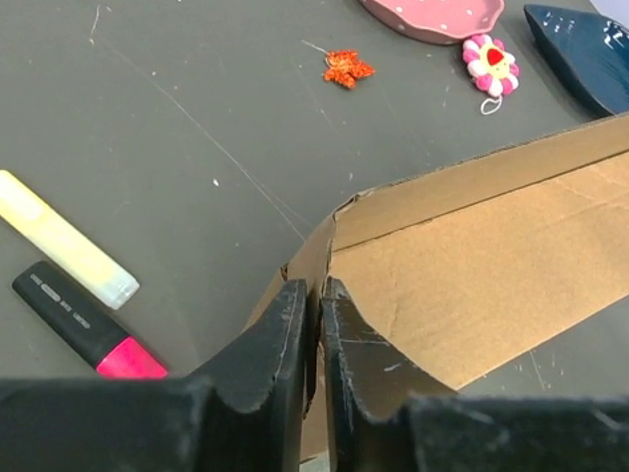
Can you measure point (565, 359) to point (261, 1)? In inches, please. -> Approximately 16.3 in
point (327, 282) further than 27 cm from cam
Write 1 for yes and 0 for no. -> 0
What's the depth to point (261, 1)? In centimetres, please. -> Approximately 48.0 cm
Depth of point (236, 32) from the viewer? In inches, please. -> Approximately 17.9 in
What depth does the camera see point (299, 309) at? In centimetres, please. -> Approximately 11.8 cm
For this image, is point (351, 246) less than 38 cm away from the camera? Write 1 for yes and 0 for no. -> 1
